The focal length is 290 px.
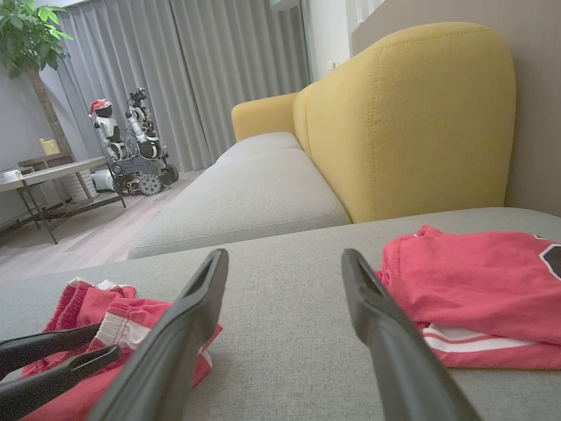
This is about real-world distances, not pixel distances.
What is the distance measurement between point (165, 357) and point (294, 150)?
1538 millimetres

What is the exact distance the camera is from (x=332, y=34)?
213.4 cm

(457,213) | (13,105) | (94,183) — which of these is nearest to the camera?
(457,213)

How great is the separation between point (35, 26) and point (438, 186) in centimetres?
359.1

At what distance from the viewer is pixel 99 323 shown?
227 mm

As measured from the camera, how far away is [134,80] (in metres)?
3.545

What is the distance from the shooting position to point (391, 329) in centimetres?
7.3

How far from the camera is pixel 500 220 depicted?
1.443 feet

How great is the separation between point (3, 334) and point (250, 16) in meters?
3.821

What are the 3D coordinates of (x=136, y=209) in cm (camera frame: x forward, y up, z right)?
(244.8, 1.1, -122.0)

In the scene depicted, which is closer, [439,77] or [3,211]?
[439,77]

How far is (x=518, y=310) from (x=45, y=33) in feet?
12.535

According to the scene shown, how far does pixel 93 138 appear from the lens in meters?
3.729

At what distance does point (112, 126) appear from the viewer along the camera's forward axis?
340.7cm

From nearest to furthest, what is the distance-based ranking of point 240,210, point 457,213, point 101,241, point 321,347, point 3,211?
point 321,347 < point 457,213 < point 240,210 < point 101,241 < point 3,211

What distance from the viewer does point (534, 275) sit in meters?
0.236

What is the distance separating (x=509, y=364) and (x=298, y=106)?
1.977 metres

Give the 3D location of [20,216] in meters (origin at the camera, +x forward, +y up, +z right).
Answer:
(2.270, -0.042, -2.091)

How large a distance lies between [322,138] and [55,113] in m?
3.253

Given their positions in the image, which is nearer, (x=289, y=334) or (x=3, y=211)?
(x=289, y=334)

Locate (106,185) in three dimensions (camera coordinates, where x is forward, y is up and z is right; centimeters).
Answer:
(332.1, 28.4, -199.3)

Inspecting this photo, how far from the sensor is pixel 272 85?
358.8cm

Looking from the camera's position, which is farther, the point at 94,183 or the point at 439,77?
the point at 94,183
